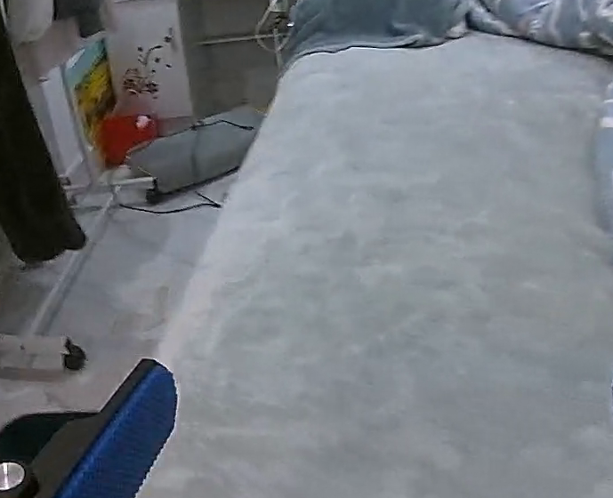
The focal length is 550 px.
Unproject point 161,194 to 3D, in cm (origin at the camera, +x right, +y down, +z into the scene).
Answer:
(-42.5, -15.2, 155.2)

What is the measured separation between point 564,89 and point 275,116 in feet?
1.483

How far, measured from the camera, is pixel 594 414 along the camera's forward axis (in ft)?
0.941

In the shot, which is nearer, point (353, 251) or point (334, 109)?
point (353, 251)

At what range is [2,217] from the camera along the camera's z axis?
0.803 metres

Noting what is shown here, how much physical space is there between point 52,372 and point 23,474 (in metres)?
1.070

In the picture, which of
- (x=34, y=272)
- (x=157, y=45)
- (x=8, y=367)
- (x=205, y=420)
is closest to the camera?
(x=205, y=420)

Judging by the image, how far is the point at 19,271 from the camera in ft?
4.187

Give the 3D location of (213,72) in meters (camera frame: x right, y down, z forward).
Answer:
(-0.374, -0.674, 2.036)

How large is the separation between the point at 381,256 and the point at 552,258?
144mm

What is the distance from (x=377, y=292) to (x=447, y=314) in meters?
0.059

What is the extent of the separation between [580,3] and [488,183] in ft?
2.055

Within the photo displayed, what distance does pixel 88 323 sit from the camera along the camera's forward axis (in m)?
1.128

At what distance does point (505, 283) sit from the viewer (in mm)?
404

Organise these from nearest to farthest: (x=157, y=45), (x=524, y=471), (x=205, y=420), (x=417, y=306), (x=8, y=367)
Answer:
(x=524, y=471)
(x=205, y=420)
(x=417, y=306)
(x=8, y=367)
(x=157, y=45)

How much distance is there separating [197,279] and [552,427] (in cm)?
32.4

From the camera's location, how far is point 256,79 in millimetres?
2043

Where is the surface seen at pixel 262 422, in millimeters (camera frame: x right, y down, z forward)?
(-29, 107, 325)

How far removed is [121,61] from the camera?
5.802ft

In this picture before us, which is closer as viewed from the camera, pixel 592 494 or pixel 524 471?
pixel 592 494

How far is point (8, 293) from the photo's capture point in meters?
1.213

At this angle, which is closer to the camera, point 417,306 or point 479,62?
point 417,306

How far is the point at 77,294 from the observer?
1217 millimetres
